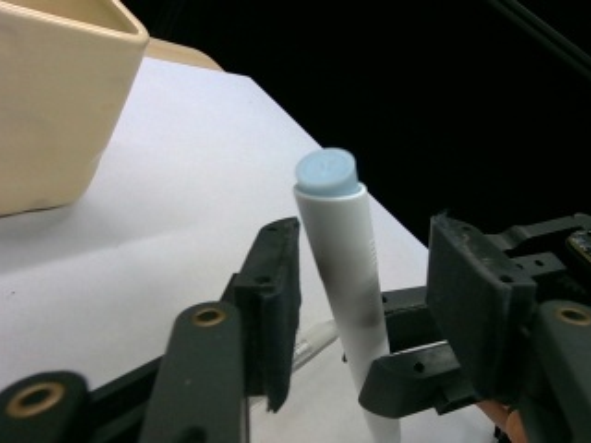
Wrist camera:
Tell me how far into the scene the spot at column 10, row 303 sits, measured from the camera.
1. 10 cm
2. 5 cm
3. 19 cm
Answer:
3
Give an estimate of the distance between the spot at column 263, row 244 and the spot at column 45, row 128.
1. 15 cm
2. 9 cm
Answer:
1
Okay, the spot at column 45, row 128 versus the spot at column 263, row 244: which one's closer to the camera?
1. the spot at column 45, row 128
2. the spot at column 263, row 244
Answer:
2
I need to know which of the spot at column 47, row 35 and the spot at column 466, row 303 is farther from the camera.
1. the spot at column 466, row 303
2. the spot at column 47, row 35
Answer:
2
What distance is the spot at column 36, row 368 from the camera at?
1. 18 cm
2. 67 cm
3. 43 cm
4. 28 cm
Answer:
1
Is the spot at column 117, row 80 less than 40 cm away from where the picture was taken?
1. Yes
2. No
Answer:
1
